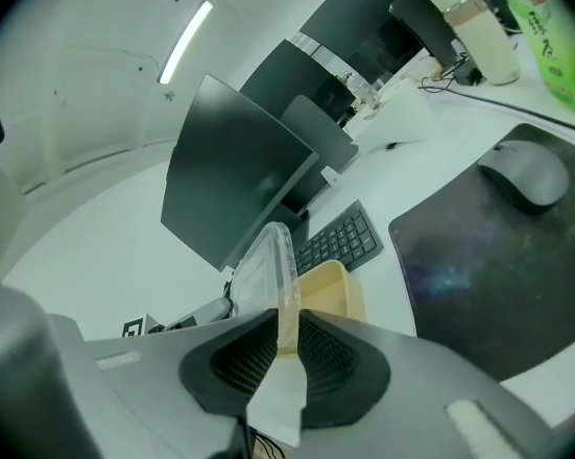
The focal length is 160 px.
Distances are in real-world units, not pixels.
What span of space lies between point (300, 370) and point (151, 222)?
6.747 ft

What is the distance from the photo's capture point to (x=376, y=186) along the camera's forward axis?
0.893 feet

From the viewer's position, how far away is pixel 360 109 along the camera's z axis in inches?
29.72

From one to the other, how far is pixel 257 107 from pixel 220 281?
1.658 meters

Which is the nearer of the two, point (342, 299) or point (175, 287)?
point (342, 299)

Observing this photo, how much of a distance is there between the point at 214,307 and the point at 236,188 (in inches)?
10.64

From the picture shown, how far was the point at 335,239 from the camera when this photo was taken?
26.2 centimetres

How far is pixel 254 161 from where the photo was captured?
1.051 feet

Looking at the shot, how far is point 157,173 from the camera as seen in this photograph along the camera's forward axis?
1.907 meters

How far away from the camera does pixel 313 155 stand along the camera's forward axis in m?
0.289

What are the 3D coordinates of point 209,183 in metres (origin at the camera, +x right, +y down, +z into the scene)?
(-0.198, -0.118, 0.372)

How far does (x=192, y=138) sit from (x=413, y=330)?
50.5cm

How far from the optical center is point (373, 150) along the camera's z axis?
0.364m

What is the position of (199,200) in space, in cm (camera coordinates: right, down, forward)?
(-24.5, -8.1, 40.9)

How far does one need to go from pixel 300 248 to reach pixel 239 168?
0.227 meters

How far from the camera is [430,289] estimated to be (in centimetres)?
10.7

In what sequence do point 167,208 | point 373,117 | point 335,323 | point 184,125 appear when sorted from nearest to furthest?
point 335,323 < point 184,125 < point 373,117 < point 167,208

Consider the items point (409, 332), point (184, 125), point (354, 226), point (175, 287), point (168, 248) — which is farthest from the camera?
point (168, 248)

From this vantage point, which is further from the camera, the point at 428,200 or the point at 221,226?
the point at 221,226

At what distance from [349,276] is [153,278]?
174.0cm

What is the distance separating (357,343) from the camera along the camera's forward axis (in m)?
0.059

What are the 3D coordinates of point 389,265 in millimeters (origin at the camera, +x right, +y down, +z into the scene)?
(120, 42, 162)

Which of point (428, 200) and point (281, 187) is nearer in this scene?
point (428, 200)
